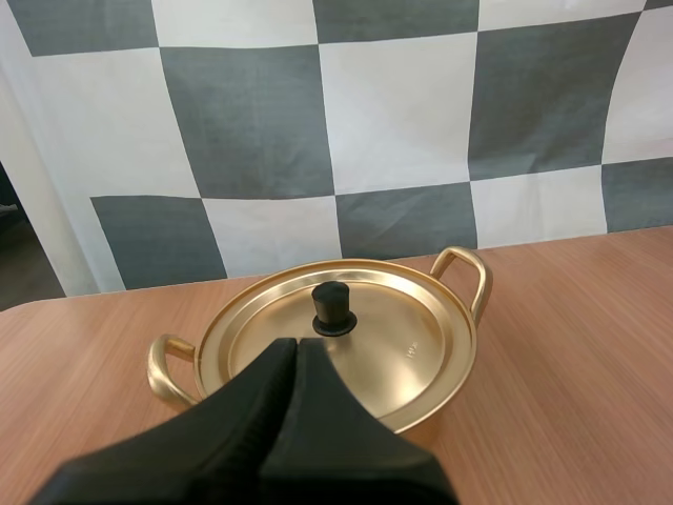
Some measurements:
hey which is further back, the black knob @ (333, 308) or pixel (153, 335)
pixel (153, 335)

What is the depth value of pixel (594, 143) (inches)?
18.0 in

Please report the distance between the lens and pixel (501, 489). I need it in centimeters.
22.7 cm

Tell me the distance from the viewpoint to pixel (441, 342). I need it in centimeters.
24.3 cm

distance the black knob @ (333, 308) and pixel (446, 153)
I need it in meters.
0.285 m

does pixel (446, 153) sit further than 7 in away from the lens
yep

